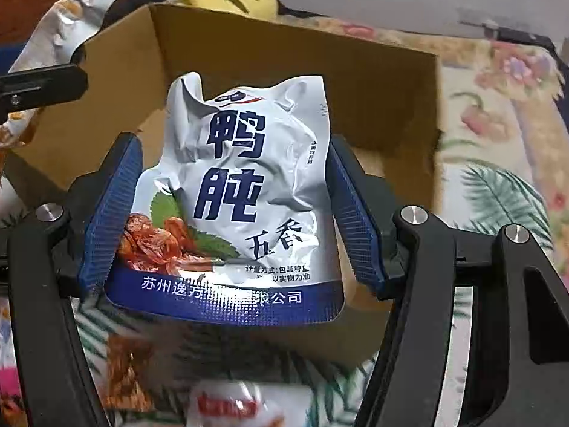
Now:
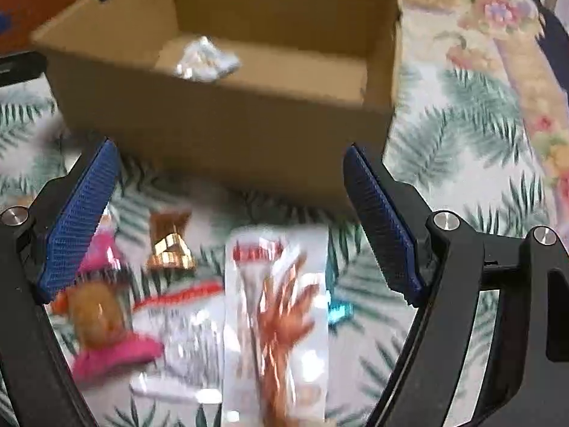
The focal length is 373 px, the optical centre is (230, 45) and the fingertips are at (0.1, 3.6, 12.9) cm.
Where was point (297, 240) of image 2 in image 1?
[275, 399]
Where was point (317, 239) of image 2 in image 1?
[299, 400]
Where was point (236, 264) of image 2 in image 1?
[201, 415]
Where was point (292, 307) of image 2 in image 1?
out of view
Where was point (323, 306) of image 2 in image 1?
out of view
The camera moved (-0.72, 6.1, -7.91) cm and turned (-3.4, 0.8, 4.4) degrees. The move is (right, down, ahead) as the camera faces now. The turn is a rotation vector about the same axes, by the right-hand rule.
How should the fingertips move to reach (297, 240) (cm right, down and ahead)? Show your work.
In image 1: (275, 399)
Lens distortion: too large to triangulate
Estimated depth ≈ 23.2 cm
Right of the camera ≈ 4.7 cm
Down from the camera ≈ 13.6 cm
From the fingertips = (right, down, depth) - fingertips = (4.7, 13.6, 23.2) - (0.1, 3.6, 12.9) = (4.6, 10.0, 10.3) cm
Between the fingers? no
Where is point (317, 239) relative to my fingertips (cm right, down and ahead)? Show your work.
In image 1: (299, 400)
Lens distortion: too large to triangulate
Estimated depth ≈ 23.1 cm
Right of the camera ≈ 6.1 cm
Down from the camera ≈ 13.6 cm
From the fingertips = (right, down, depth) - fingertips = (6.1, 13.6, 23.1) - (0.1, 3.6, 12.9) = (6.0, 10.0, 10.2) cm
Between the fingers? no
